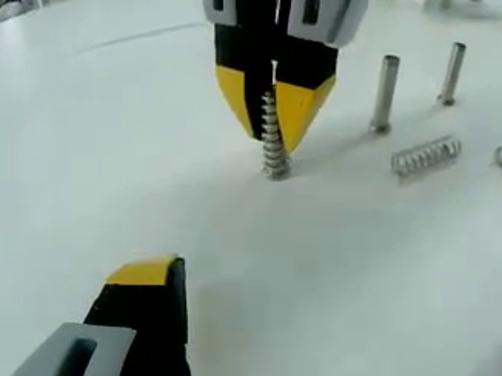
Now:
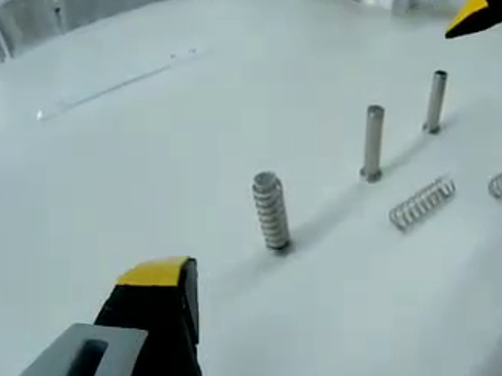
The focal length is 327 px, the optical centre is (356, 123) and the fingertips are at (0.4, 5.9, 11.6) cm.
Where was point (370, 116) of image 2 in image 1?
[385, 64]
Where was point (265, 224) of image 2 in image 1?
[269, 145]
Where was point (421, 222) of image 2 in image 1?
[423, 175]
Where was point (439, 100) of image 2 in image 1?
[456, 73]
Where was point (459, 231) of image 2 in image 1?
[461, 190]
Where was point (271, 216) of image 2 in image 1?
[275, 137]
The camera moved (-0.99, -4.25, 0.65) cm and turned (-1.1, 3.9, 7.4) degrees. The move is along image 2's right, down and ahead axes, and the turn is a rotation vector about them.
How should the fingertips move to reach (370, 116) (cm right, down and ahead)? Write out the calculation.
Match in image 1: (385, 64)
Lens distortion: small
With the camera's turn undone = (385, 64) rotated by (1.1, -3.9, -7.4) degrees = (355, 56)
Disparity in y = 56 - 116 = -60 px
Pixels from centre = 56 - 123 = -67 px
Depth = (focal length * move down - pixels from centre * move ahead) / disparity = (327 * (-4.25) - (-67) * 0.65) / (-60) = (-1389.75 - (-43.55)) / (-60) = -1346.2 / (-60) = 22.4 cm
Right of the camera = (x - centre x) * depth / focal length = (370 - 356) * 22.4 / 327 = 1.0 cm
Down from the camera = (y - centre y) * depth / focal length = (116 - 123) * 22.4 / 327 = -0.5 cm
From the fingertips = (right, down, depth) - fingertips = (1.0, -0.5, 22.4) - (0.4, 5.9, 11.6) = (0.6, -6.4, 10.8) cm
Would closing now pinch that exact spot? no
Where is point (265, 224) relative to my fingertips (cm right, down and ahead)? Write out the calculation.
Match in image 1: (269, 145)
Lens distortion: too large to triangulate
Estimated depth ~ 17.1 cm
Right of the camera ~ -5.1 cm
Down from the camera ~ 5.6 cm
From the fingertips = (right, down, depth) - fingertips = (-5.1, 5.6, 17.1) - (0.4, 5.9, 11.6) = (-5.5, -0.3, 5.5) cm
Would closing now pinch that exact spot? no
